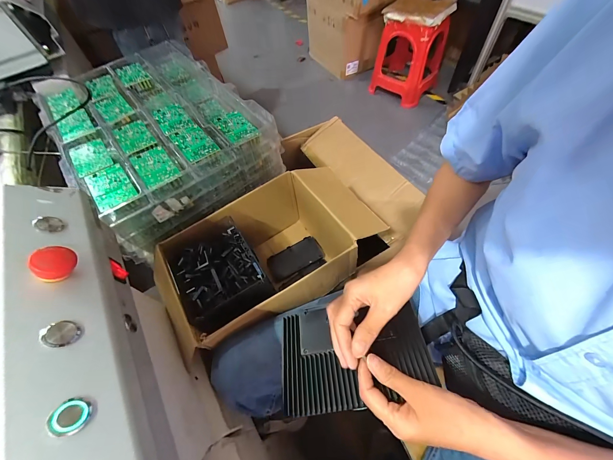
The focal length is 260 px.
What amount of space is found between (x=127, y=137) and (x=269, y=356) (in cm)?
49.2

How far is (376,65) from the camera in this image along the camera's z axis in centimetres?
163.8

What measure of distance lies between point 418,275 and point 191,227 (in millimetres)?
429

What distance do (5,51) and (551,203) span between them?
99.0 cm

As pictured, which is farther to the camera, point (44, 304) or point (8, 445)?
point (44, 304)

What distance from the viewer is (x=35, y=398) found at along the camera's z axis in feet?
0.546

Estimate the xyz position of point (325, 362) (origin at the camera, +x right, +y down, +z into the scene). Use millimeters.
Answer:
(26, 176, 347)

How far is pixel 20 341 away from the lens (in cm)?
18.2

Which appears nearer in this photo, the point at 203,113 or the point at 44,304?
the point at 44,304

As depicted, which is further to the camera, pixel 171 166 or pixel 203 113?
pixel 203 113

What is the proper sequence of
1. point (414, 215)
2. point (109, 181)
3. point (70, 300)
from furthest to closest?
point (414, 215) → point (109, 181) → point (70, 300)

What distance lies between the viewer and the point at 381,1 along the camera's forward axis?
1478mm

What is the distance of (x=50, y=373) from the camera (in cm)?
17.8

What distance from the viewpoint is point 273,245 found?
0.709m

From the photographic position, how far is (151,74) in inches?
25.60

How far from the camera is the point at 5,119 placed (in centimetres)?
56.3

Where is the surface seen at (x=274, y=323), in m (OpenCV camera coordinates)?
(-0.055, 0.160, 0.447)

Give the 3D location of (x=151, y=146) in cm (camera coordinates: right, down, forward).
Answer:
(-29.8, -16.0, 50.1)

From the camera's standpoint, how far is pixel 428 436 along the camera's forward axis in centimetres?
25.0

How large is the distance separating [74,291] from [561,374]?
1.363ft

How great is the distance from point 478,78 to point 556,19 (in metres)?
1.649

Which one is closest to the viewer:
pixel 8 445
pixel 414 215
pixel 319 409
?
pixel 8 445

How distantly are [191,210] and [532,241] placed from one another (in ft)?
1.685
